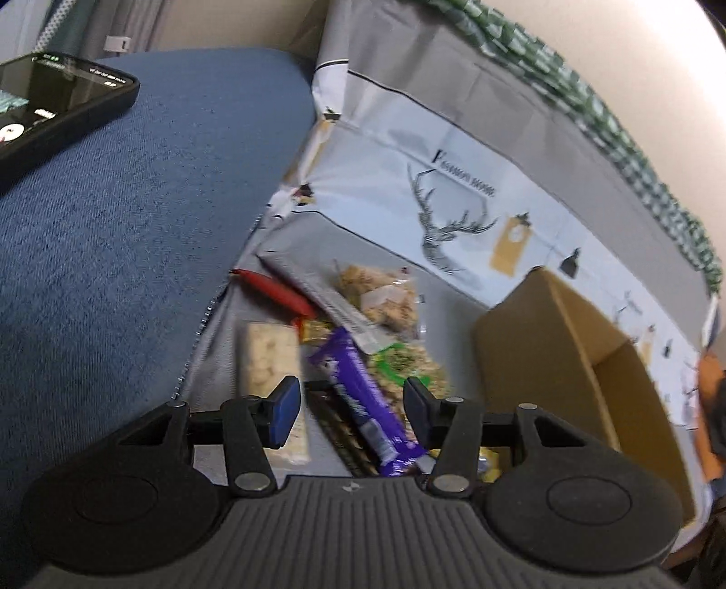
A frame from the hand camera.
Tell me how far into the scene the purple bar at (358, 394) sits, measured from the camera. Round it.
approx. 9 inches
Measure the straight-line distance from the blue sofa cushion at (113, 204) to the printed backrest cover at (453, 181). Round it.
approx. 22 inches
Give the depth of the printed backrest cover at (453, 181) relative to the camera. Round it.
approx. 22 inches
